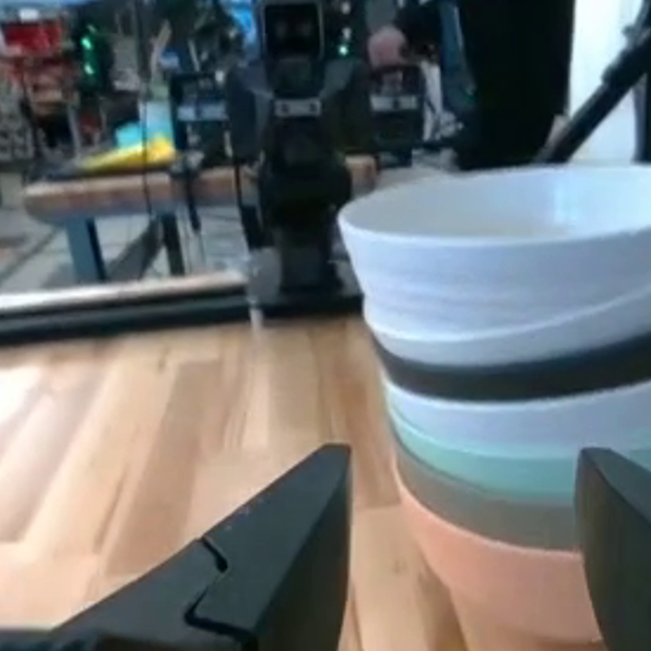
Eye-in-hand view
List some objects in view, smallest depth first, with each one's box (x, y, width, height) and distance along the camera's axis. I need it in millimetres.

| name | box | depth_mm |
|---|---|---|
| white bowl | [365, 279, 284, 55] | 246 |
| pink bowl | [398, 481, 203, 163] | 280 |
| wooden workbench | [24, 156, 352, 67] | 1664 |

